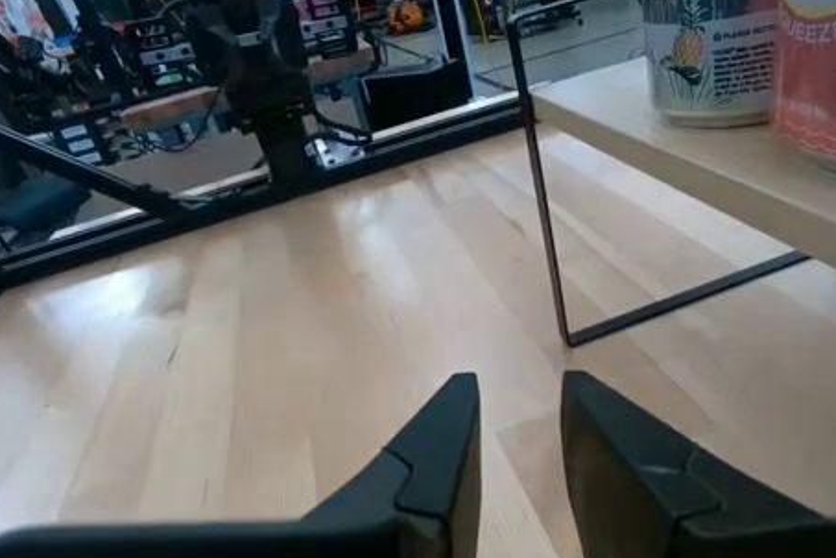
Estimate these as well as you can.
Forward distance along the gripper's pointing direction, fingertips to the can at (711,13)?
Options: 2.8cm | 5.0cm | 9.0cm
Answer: 9.0cm
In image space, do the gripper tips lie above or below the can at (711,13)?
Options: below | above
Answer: below
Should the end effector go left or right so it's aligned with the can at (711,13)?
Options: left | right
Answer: right
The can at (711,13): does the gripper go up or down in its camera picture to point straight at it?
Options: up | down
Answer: up
